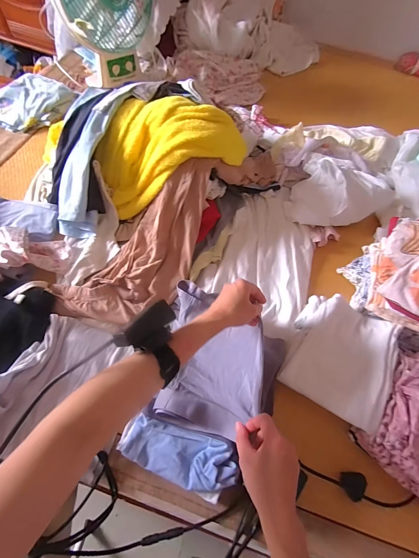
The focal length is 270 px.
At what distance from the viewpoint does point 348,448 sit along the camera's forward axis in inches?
18.35

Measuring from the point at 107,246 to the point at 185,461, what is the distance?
43.4 cm

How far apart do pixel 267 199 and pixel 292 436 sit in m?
0.542

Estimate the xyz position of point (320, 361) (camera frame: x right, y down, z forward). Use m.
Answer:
(0.208, 0.154, 0.497)

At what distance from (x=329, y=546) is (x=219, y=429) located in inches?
9.66

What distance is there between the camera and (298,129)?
2.452 feet

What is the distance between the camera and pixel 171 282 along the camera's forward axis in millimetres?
562

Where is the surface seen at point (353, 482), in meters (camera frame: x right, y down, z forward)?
(0.237, 0.334, 0.437)

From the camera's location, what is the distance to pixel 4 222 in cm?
60.6

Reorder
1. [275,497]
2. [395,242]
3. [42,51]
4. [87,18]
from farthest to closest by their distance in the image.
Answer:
1. [42,51]
2. [87,18]
3. [395,242]
4. [275,497]

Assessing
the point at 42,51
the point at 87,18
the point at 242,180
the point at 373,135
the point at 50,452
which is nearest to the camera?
the point at 50,452

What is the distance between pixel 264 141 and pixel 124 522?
3.851ft

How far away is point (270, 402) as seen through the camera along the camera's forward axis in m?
0.481

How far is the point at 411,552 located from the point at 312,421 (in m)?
0.216

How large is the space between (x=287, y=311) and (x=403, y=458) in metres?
0.296

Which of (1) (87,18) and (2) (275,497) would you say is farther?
(1) (87,18)

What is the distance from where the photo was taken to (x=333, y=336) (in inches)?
20.32

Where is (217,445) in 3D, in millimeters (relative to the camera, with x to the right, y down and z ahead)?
(13, 261, 415)

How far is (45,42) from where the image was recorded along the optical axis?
45.37 inches

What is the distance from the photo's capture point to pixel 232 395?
42.9cm

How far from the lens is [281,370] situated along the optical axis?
49.2cm

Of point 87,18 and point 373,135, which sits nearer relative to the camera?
point 87,18

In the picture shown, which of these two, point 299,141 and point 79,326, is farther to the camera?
point 299,141
